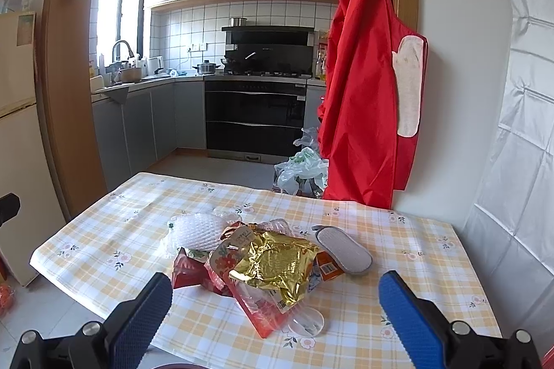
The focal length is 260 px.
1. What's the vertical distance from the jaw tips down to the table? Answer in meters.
0.315m
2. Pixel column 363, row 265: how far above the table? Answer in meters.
0.017m
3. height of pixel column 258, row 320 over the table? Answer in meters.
0.040m
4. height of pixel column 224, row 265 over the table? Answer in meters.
0.100m
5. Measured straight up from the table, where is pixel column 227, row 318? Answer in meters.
0.000m
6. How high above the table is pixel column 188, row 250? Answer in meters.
0.071m
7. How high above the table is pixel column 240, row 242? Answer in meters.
0.118m
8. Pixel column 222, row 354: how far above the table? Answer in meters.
0.000m
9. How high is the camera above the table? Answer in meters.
0.413m
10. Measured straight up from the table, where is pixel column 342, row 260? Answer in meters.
0.019m
